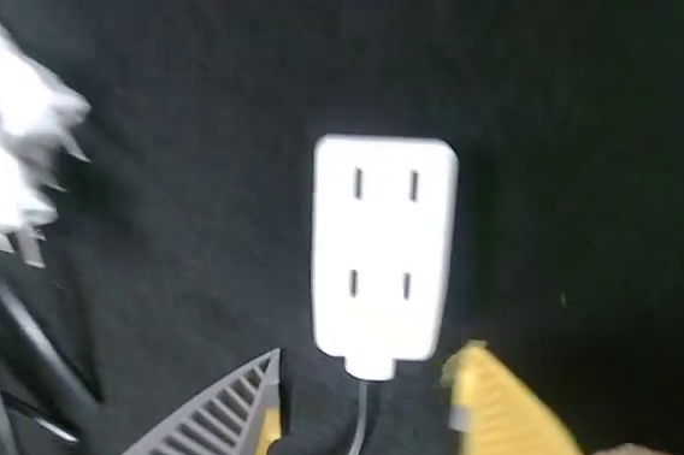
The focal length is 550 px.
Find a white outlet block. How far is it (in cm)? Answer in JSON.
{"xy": [385, 247], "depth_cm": 11.7}
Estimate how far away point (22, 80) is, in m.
0.152
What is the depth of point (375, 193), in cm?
11.5
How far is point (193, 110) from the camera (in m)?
0.152
